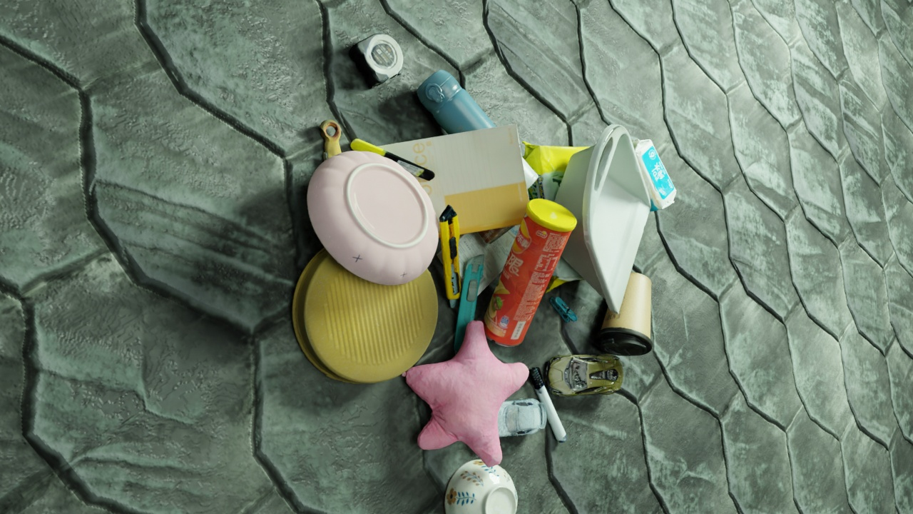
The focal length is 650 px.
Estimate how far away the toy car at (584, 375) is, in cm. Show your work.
Edges: (544, 375), (623, 374)
Real size across the view ≈ 13.0 cm
Size in pixels = √((623 - 544)² + (375 - 374)²) = 79 px
Depth = focal length × real size / size in pixels = 650 × 13.0 / 79 = 107.0 cm
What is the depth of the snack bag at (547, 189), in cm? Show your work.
Edges: (556, 146), (547, 292)
Real size across the view ≈ 24.3 cm
Size in pixels = √((556 - 547)² + (292 - 146)²) = 146 px
Depth = focal length × real size / size in pixels = 650 × 24.3 / 146 = 108.2 cm
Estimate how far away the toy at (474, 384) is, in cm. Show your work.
Edges: (480, 320), (481, 460)
Real size across the view ≈ 19.6 cm
Size in pixels = √((481 - 480)² + (460 - 320)²) = 140 px
Depth = focal length × real size / size in pixels = 650 × 19.6 / 140 = 91.0 cm
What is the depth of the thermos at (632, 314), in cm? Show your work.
Edges: (632, 271), (634, 355)
Real size across the view ≈ 14.4 cm
Size in pixels = √((634 - 632)² + (355 - 271)²) = 84 px
Depth = focal length × real size / size in pixels = 650 × 14.4 / 84 = 111.4 cm
